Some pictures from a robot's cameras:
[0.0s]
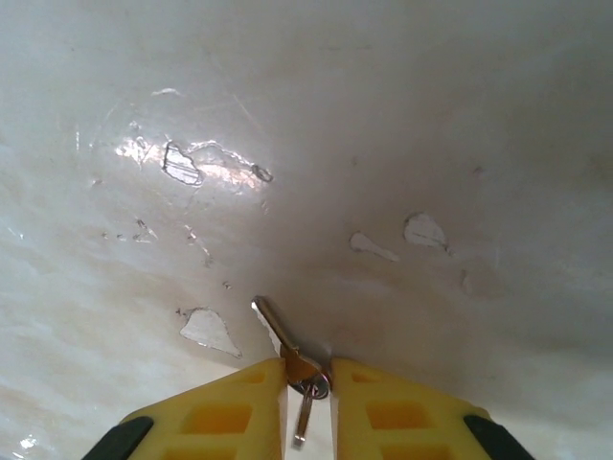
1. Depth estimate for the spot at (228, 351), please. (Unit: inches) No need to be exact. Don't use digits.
Four inches
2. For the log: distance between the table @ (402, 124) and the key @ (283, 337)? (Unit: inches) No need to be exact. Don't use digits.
Two inches
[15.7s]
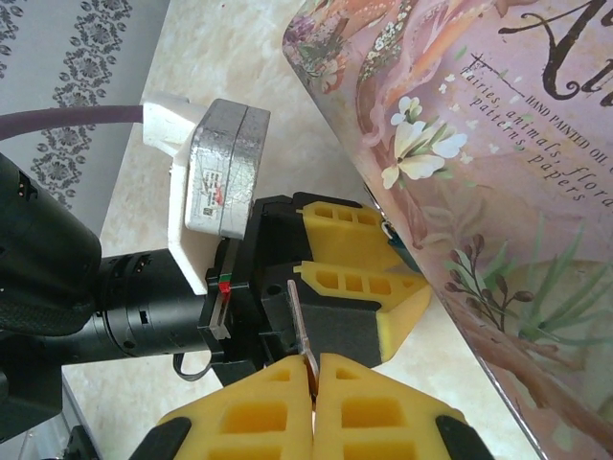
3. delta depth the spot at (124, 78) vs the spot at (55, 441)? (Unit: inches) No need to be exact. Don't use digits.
Four inches
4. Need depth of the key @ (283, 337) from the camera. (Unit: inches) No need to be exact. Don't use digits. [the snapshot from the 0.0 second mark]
Three inches
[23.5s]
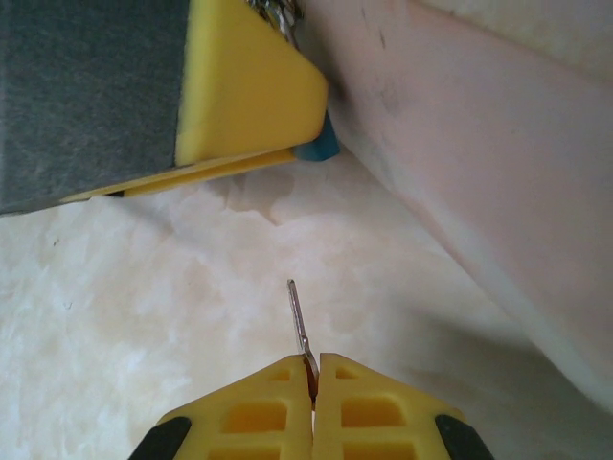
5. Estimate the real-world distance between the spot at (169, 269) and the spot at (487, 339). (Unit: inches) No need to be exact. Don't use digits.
Six inches
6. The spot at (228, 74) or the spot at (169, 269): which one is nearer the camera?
The spot at (228, 74)
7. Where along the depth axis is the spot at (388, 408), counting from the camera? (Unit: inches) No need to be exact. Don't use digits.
Three inches
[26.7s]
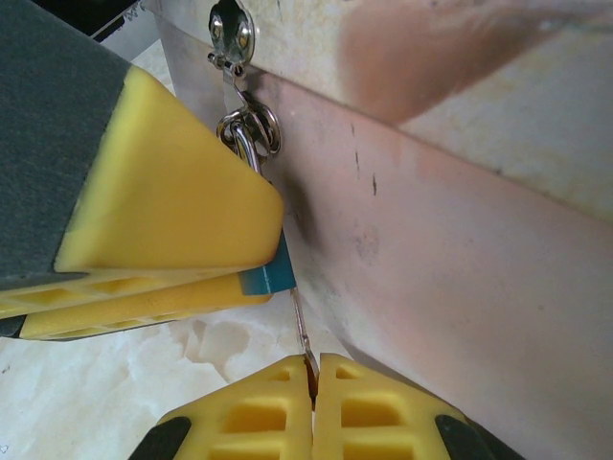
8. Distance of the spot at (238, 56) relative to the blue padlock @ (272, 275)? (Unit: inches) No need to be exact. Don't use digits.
Two inches
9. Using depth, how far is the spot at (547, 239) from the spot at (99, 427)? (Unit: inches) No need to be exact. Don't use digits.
Nine inches
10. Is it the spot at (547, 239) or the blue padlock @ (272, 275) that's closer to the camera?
The spot at (547, 239)
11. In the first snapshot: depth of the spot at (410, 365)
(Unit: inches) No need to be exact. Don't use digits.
Three inches
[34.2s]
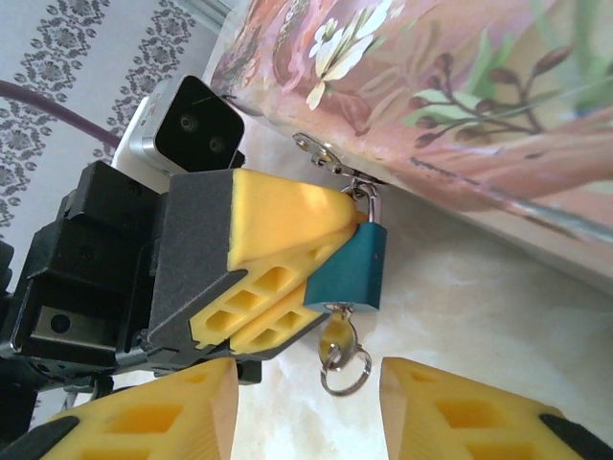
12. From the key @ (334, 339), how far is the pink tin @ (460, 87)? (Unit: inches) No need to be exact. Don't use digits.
Three inches
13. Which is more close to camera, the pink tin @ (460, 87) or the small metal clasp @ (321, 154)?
The pink tin
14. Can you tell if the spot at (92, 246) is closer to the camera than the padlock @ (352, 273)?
No
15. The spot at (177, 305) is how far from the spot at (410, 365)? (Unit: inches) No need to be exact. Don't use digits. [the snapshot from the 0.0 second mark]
Two inches
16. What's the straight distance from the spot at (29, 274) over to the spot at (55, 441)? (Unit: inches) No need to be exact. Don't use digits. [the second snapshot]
Twenty-three inches
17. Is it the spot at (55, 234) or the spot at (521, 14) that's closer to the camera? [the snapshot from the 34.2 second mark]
The spot at (521, 14)
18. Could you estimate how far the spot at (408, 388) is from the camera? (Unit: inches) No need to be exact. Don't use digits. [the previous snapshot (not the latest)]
Three inches
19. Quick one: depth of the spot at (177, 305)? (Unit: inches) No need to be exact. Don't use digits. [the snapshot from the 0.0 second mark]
Three inches
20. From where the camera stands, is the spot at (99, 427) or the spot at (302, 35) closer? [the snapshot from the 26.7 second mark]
The spot at (302, 35)
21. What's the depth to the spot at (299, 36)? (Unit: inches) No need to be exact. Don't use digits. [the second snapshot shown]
Eight inches
